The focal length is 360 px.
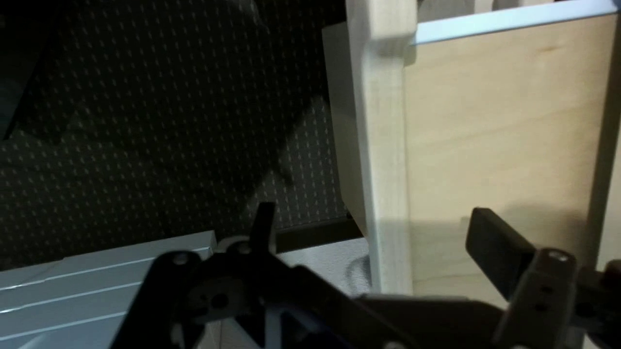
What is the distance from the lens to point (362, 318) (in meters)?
0.078

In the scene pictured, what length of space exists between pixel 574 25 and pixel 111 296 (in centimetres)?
68.8

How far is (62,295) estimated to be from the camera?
623 mm

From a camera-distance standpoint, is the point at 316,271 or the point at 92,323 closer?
the point at 92,323

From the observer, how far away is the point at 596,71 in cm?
17.8

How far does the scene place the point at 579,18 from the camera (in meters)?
0.169

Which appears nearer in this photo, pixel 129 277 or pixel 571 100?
pixel 571 100

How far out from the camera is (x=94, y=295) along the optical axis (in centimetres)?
61.0

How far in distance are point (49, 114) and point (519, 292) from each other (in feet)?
3.200

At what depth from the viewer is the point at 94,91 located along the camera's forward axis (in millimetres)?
803

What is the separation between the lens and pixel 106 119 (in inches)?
32.49

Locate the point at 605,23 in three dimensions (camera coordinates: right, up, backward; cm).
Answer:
(14.0, 7.2, -16.8)

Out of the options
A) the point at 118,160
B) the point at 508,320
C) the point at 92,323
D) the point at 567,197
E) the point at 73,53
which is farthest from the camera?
the point at 118,160

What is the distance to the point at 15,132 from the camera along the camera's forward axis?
0.807 m

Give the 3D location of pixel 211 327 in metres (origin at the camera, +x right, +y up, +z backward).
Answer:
(-0.179, -0.273, -0.642)

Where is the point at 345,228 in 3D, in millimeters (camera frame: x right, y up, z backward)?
(94, -140, -960)

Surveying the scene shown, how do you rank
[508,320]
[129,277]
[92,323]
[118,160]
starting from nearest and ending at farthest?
1. [508,320]
2. [92,323]
3. [129,277]
4. [118,160]

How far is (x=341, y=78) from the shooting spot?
0.649 m

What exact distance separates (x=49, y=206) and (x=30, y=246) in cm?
13.0

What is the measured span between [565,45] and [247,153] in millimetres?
780

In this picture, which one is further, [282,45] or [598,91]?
[282,45]

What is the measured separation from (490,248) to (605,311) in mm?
39

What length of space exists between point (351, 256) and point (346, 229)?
107 millimetres
